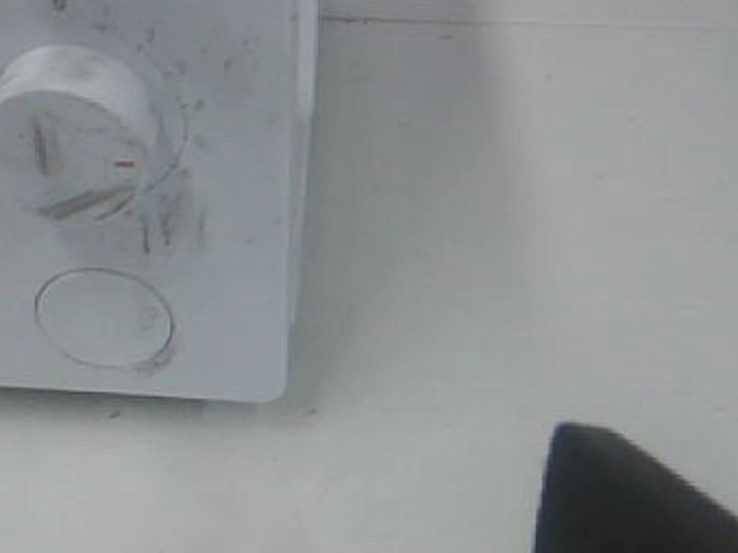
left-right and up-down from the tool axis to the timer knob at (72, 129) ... left: 1.1 inches / up: 0.4 inches
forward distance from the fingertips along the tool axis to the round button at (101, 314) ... 5.9 inches
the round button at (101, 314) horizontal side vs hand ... left
